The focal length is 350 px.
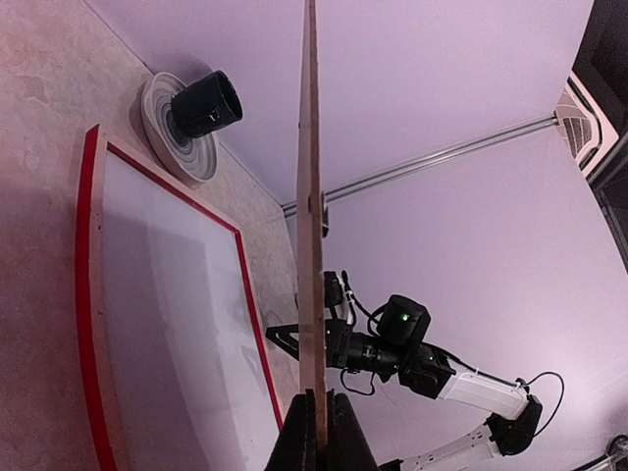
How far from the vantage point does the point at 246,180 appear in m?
0.759

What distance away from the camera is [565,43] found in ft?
2.011

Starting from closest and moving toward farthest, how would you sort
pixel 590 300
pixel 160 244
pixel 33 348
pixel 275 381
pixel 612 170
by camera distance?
pixel 33 348
pixel 160 244
pixel 275 381
pixel 590 300
pixel 612 170

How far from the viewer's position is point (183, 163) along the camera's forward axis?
46.8cm

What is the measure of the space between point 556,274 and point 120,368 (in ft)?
3.355

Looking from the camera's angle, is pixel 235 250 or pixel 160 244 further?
pixel 235 250

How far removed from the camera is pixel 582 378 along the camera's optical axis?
0.706 m

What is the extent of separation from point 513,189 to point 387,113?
1.557ft

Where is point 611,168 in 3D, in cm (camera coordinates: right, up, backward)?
(236.9, 54.3, -201.3)

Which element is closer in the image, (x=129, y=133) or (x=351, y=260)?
(x=129, y=133)

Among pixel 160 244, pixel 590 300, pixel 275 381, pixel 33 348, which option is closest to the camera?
pixel 33 348

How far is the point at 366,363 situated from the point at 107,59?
558 millimetres

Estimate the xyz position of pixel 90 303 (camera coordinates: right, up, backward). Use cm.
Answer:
(-17.3, -5.2, -22.5)

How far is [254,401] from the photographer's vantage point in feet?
1.471

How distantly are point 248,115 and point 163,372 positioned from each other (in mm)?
522

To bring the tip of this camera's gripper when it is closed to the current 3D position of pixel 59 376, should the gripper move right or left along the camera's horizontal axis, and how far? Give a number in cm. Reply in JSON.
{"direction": "left", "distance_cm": 18.4}

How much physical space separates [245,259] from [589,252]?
0.948 metres

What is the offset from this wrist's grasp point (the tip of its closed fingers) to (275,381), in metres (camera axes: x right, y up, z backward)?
(-0.067, -0.191, -0.448)

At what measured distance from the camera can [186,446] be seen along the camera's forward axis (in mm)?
280

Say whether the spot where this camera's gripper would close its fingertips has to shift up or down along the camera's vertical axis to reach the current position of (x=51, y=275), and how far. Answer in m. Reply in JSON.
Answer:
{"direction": "up", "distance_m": 0.021}

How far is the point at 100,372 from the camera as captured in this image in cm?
21.0

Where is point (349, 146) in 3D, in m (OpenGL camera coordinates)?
(0.089, 0.227, -0.859)

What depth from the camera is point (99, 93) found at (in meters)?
0.325

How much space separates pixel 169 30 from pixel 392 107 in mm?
514

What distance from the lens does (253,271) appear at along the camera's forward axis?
62.7cm

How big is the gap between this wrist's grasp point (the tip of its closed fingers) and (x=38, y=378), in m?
0.208

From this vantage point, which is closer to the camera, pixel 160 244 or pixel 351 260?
pixel 160 244
